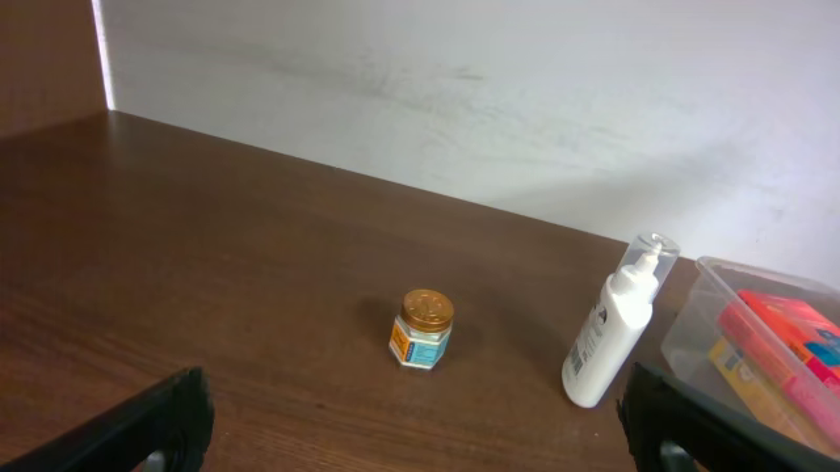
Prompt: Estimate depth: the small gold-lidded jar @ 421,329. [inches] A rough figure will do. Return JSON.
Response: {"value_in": 12}

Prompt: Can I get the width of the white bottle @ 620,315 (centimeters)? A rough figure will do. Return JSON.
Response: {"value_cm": 3}

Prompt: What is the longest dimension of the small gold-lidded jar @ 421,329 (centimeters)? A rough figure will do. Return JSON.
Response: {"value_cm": 6}

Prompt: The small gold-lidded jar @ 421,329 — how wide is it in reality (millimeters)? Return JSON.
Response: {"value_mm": 40}

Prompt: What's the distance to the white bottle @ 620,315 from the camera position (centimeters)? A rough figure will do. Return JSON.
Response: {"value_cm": 29}

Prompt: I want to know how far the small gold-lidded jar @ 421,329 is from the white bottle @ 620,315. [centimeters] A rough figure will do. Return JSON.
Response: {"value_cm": 14}

